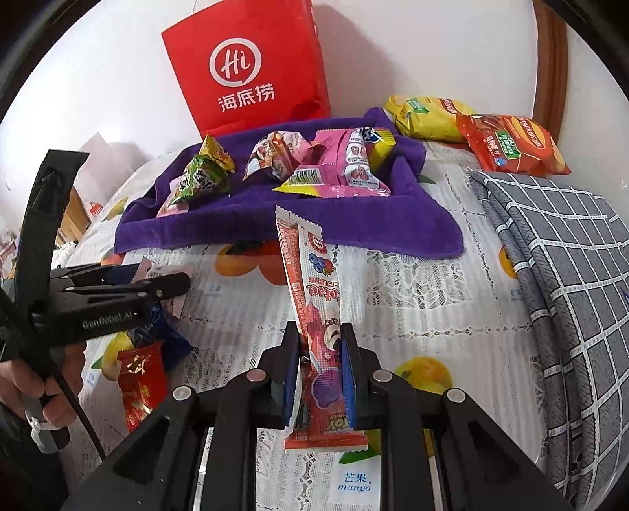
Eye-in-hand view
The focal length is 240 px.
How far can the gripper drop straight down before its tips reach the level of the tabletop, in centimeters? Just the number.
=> 2.0
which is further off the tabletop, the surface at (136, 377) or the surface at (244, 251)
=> surface at (136, 377)
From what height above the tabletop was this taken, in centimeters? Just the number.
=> 14.4
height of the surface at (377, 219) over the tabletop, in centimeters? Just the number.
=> 2.5
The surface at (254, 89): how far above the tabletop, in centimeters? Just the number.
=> 9.9
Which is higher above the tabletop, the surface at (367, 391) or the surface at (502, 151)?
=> surface at (367, 391)
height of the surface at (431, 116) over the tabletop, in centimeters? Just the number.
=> 4.0
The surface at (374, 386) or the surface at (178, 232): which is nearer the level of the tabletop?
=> surface at (178, 232)
